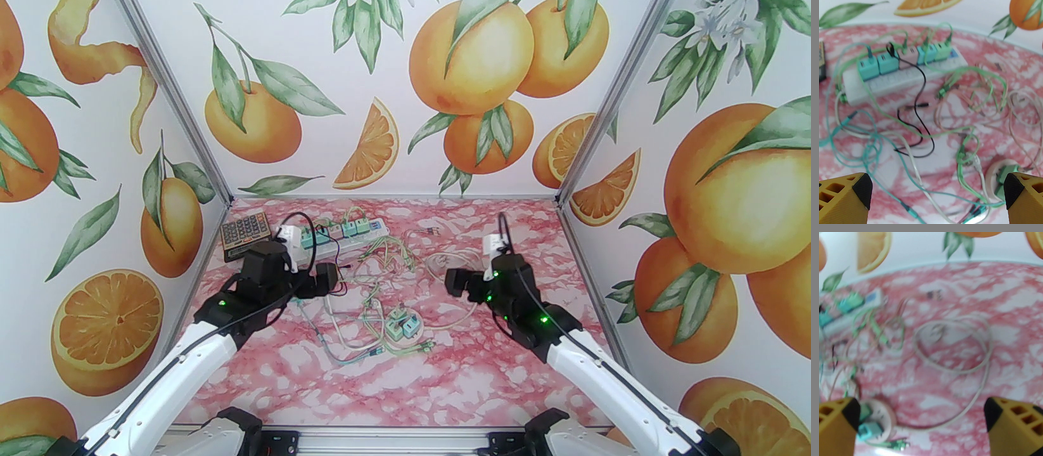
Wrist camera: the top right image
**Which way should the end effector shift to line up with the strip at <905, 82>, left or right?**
Left, I think.

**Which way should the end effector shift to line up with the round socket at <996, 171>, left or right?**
Right, I think.

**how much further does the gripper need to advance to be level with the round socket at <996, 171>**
Around 12.7 centimeters forward.

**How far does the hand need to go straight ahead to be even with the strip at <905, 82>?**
Estimated 24.7 centimeters.

